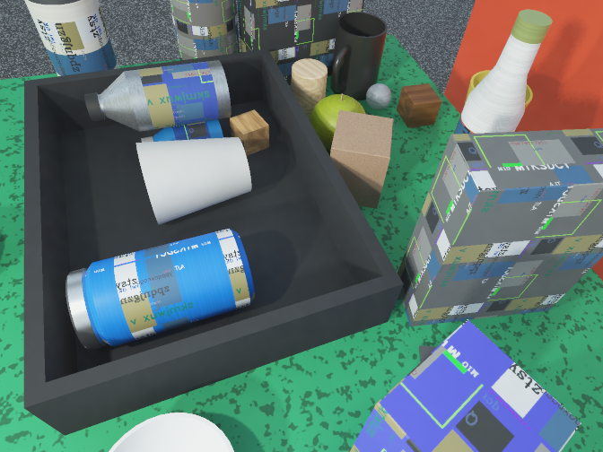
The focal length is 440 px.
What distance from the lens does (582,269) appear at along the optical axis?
396 millimetres

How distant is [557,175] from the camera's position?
0.30 metres

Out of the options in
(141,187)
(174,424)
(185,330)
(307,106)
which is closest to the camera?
(174,424)

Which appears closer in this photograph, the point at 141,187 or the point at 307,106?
the point at 141,187

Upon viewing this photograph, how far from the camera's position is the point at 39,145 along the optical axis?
48.0cm

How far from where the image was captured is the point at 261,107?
25.75 inches

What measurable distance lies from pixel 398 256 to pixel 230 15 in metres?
0.40

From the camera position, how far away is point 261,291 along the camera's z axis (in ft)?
1.52

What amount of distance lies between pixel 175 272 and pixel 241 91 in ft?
1.14

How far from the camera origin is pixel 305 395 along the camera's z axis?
40.1 cm

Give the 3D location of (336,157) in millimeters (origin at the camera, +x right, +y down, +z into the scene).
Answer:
(39, -76, 491)

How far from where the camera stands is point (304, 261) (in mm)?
488

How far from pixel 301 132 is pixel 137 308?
26.6cm

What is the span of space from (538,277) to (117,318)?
371mm

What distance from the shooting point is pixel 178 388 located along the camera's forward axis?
38.7cm

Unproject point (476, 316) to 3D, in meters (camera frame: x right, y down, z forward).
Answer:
(0.182, 0.093, 0.447)

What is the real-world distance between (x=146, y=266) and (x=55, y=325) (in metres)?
0.09

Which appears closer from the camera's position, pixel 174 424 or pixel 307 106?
pixel 174 424

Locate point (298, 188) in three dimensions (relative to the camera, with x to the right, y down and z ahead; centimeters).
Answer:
(-0.3, -4.7, 55.5)

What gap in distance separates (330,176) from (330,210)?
4.1 centimetres

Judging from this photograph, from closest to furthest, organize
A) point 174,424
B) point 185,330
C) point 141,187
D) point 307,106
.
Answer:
point 174,424, point 185,330, point 141,187, point 307,106

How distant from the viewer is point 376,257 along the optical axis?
1.334ft

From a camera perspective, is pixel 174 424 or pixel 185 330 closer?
pixel 174 424
